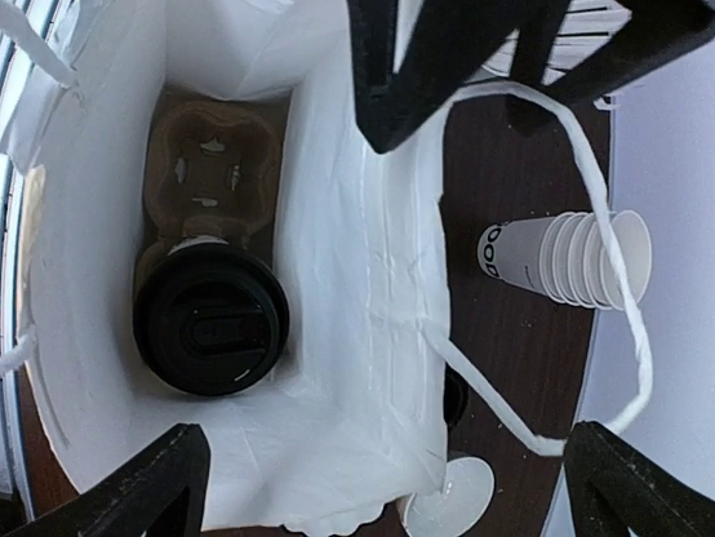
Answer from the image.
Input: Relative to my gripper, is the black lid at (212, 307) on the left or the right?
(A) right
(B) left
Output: (B) left
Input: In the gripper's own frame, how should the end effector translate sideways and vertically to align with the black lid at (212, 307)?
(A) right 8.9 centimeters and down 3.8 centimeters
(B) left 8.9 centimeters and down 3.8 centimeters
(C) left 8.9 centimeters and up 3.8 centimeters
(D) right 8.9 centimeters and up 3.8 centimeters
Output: (B) left 8.9 centimeters and down 3.8 centimeters
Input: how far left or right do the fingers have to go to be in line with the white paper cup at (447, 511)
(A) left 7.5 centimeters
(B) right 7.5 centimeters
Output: (B) right 7.5 centimeters
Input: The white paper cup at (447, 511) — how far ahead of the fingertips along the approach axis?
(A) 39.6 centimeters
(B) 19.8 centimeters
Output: (B) 19.8 centimeters
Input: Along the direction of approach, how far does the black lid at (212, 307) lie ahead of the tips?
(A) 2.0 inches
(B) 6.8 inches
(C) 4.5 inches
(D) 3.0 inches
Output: (C) 4.5 inches
